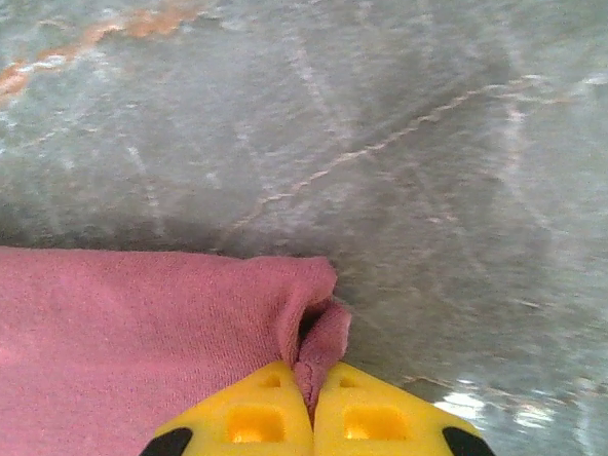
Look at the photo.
true distance pixel (594,219) to the maroon t-shirt @ (127,328) (m): 0.102
true distance pixel (152,191) to pixel (87,352) (m): 0.045
true distance pixel (70,149) to pixel (565,294) (m): 0.115
true distance pixel (503,393) to pixel (574,115) (m): 0.059
estimated depth of the maroon t-shirt @ (127,328) (m): 0.097
